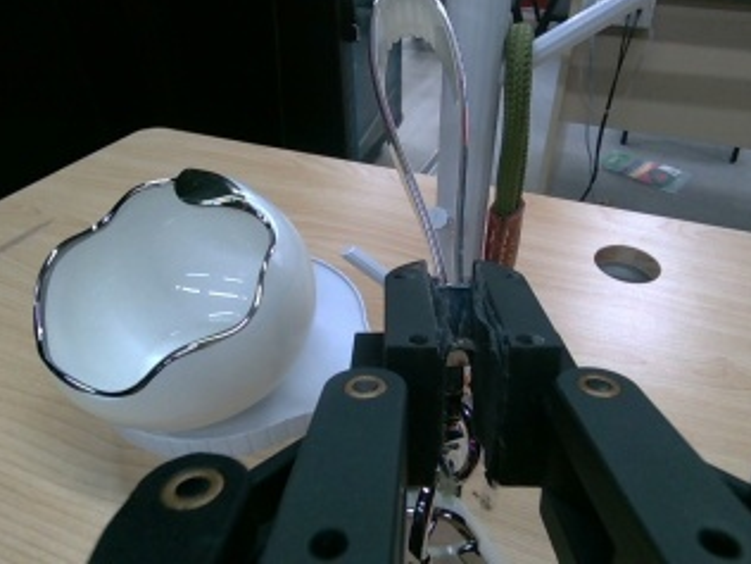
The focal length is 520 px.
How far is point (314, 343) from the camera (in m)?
0.315
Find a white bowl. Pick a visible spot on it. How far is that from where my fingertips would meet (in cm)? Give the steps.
Where the fingertips would meet: at (448, 308), depth: about 11.2 cm
White bowl: at (177, 289), depth: about 30.1 cm
Forward = object depth - fingertip depth = 30.1 - 11.2 = 18.9 cm
Right of the fingertips: about -14.3 cm
Down from the fingertips: about 0.0 cm
Straight-line distance = sqrt(forward^2 + right^2 + down^2) = sqrt(18.9^2 + (-14.3)^2 + 0.0^2) = 23.7 cm
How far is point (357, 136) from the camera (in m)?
1.661
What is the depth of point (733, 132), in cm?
129.2
